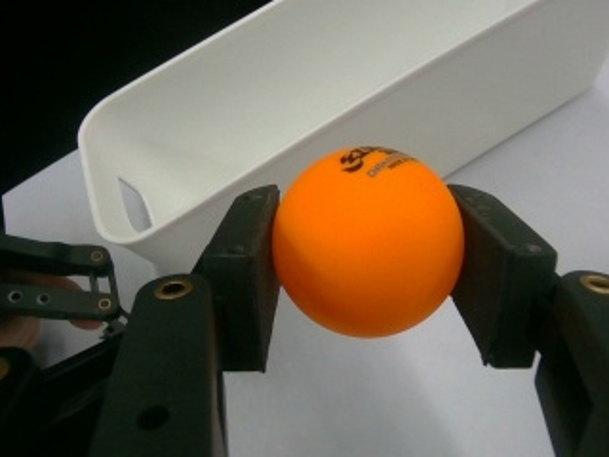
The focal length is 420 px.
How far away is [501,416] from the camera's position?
0.578 ft

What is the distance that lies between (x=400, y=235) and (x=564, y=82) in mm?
203

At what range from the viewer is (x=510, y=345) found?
7.8cm

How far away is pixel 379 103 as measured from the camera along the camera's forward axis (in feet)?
0.553

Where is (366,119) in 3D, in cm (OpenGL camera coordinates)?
(2.6, 4.6, -17.2)

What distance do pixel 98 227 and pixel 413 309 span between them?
141mm

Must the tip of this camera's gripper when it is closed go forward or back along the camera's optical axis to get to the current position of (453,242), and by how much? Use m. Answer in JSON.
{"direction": "back", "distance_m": 0.026}

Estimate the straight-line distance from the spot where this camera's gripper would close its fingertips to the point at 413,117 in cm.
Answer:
9.8

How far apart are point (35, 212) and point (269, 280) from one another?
1.114 ft

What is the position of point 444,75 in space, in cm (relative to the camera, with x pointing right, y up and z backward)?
(6.0, 6.5, -17.2)

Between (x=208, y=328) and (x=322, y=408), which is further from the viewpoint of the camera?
(x=322, y=408)

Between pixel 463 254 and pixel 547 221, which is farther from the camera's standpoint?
pixel 547 221

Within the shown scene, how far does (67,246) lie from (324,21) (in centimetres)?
17.7

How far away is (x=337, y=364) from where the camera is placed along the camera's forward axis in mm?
212

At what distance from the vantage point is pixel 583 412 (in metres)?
0.061

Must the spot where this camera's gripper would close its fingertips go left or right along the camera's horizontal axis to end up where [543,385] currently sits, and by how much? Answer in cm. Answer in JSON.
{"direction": "right", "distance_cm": 2.7}

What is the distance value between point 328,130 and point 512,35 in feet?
0.297

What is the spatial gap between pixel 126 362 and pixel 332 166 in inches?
2.16

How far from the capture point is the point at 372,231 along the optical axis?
80 millimetres

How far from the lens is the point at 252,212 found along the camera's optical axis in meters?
0.094

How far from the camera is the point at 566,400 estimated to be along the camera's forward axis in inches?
2.55

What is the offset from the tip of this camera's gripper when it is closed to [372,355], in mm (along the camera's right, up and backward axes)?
(18, -58, -97)

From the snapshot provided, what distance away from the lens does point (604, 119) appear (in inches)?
9.01

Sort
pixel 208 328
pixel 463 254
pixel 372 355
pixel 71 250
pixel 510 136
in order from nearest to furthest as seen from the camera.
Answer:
pixel 208 328 → pixel 463 254 → pixel 71 250 → pixel 372 355 → pixel 510 136

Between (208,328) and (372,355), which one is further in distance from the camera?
(372,355)

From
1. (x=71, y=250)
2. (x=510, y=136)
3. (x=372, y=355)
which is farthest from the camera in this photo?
(x=510, y=136)

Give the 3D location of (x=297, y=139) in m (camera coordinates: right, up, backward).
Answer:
(-0.002, 0.035, -0.164)
